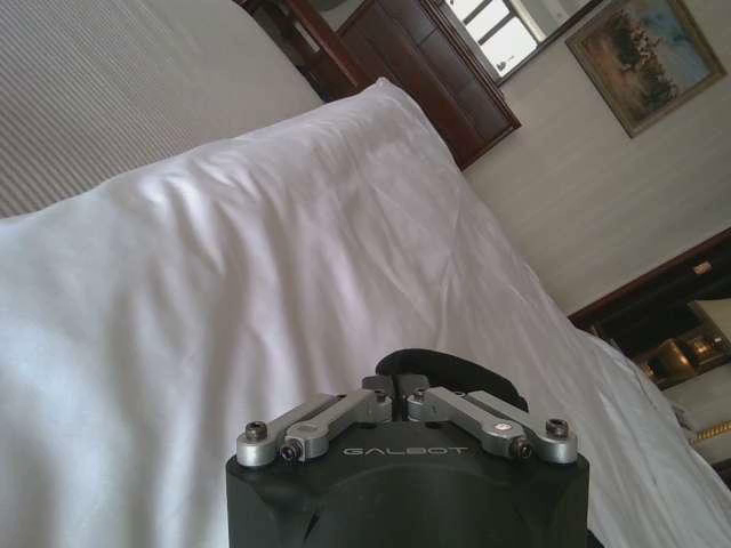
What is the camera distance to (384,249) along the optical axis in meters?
0.571

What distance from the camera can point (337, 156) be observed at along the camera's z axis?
2.165ft

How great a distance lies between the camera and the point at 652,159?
3.095 metres

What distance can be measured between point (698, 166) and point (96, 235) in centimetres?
378.3

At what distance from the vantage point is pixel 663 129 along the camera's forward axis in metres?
3.010

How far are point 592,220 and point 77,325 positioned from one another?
365.7 centimetres

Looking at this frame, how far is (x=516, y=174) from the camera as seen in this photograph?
331.7cm

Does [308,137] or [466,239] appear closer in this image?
[308,137]

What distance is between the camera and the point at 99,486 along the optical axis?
185 mm

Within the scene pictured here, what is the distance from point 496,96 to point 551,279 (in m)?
1.582

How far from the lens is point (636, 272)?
344.1 cm

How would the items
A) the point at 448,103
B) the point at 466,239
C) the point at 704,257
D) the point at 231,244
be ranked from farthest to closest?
the point at 704,257, the point at 448,103, the point at 466,239, the point at 231,244

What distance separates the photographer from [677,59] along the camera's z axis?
2.829 meters

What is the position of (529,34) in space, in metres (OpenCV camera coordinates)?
(1.053, -1.593, 2.900)

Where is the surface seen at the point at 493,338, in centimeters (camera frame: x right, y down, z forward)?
(20.3, 9.4, 71.9)

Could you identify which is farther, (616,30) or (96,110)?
(616,30)

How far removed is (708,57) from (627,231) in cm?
117.4

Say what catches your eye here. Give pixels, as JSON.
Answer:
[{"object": "black cloth", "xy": [463, 372]}]
